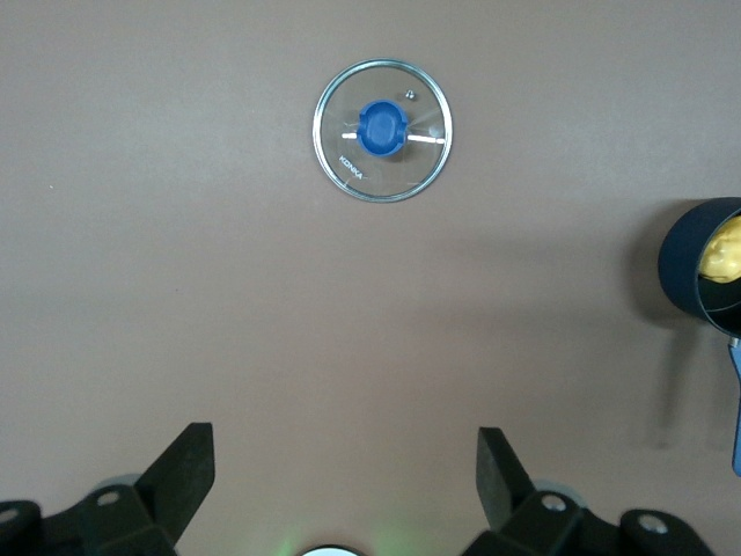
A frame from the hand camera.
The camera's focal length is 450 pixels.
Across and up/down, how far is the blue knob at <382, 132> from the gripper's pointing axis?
1.9 cm to the right; 20.1 cm up.
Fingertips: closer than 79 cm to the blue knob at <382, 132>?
Yes.
